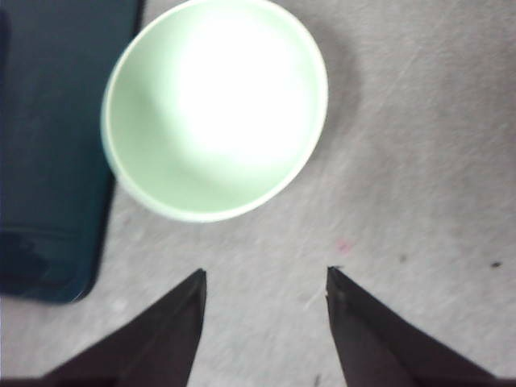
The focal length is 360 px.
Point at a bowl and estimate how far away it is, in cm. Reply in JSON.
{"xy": [215, 101], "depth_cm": 27.6}
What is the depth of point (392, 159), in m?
0.241
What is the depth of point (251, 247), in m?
0.251
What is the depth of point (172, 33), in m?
0.237
